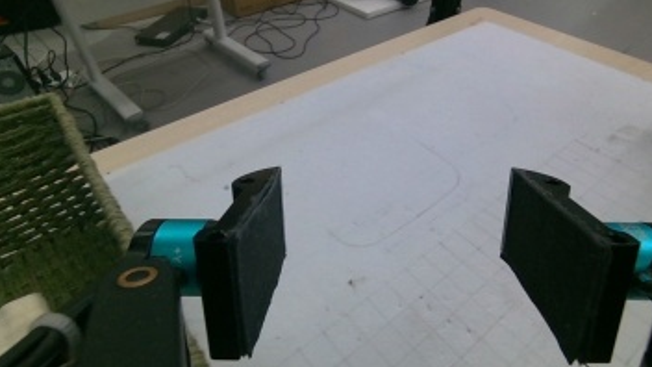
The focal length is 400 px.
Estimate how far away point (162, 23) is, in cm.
211.9
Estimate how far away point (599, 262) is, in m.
0.067
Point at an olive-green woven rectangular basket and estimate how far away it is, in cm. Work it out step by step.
Pixel: (45, 225)
Edges: (47, 95), (47, 299)
Span in pixels = 299 − 95 = 204 px
Actual span ≈ 14.1 cm
Distance from the camera = focal length × actual span / span in pixels = 400 × 14.1 / 204 = 27.6 cm
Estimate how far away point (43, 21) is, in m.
2.139
